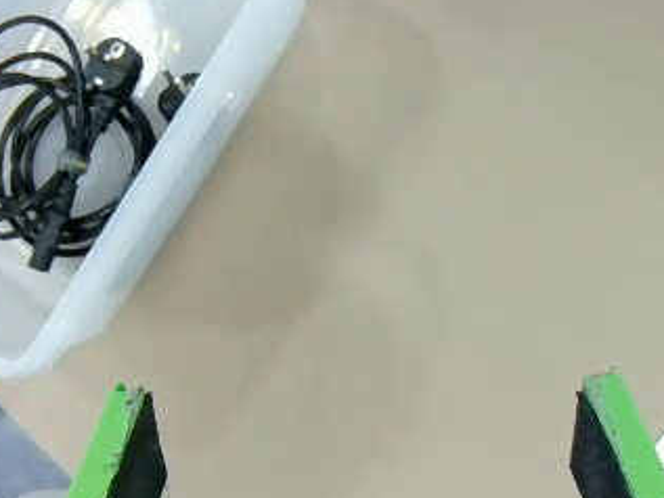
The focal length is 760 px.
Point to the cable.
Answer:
[38,137]

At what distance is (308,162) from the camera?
506 millimetres

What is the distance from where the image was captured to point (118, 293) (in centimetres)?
49.5

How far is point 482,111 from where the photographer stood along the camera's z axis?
1.593 ft

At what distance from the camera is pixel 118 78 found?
1.509 ft

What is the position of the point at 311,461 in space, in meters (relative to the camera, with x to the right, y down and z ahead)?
(-0.015, 0.142, 0.496)

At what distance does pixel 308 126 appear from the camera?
0.507 metres

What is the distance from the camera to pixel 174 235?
0.520m

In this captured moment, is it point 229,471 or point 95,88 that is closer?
point 95,88

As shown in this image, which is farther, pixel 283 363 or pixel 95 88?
pixel 283 363

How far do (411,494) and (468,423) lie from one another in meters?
0.061

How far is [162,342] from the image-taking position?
519 mm

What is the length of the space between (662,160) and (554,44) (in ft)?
0.346

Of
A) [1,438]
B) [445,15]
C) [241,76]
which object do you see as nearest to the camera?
[241,76]

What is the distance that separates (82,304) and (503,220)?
0.265 meters

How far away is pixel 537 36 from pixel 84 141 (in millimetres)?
309

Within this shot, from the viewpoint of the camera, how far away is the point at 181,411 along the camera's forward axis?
514mm

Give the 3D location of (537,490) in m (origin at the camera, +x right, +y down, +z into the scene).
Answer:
(0.132, 0.159, 0.468)
